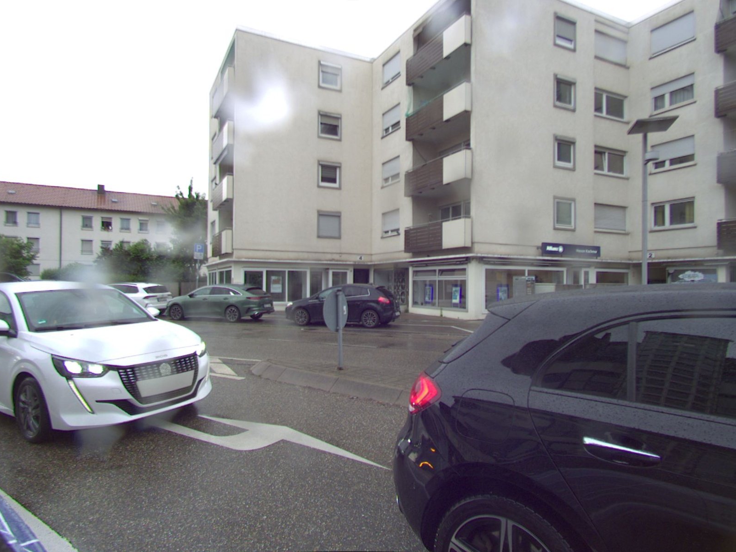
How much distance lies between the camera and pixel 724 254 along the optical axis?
19.9 metres

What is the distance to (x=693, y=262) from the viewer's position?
20.7m

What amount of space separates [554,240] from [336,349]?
14.6 metres

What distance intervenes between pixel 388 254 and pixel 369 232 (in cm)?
241

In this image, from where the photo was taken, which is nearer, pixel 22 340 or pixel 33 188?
pixel 22 340

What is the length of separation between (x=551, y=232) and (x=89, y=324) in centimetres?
1990

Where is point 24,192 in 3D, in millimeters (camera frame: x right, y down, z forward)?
(-37857, -8906, 49601)

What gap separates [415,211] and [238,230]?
9.14 m

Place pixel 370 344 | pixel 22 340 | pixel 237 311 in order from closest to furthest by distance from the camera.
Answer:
pixel 22 340
pixel 370 344
pixel 237 311

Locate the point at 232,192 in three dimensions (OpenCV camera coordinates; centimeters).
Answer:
(-700, -418, 2352)

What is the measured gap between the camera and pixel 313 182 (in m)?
25.4

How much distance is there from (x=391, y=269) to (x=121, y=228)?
40.5 meters

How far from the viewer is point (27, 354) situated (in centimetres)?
417

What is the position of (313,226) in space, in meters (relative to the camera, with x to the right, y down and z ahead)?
(-3.05, -2.68, 25.34)

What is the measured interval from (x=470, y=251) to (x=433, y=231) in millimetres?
2252

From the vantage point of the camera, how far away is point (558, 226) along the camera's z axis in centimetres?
2121

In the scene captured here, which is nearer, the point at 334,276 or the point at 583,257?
the point at 583,257

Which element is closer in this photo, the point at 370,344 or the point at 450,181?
the point at 370,344

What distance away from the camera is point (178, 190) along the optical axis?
37397 millimetres

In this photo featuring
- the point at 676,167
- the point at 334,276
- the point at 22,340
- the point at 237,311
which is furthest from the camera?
the point at 334,276

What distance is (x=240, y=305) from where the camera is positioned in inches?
675

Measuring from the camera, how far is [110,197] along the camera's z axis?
54567 millimetres

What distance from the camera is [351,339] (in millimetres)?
12739
